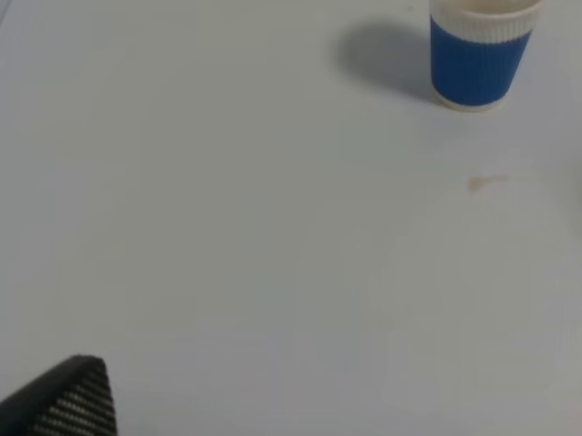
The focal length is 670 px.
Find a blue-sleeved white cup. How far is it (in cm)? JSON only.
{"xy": [482, 22], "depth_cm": 40.6}
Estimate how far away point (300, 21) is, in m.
0.551
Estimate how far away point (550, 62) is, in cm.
51.1
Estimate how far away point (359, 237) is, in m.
0.424
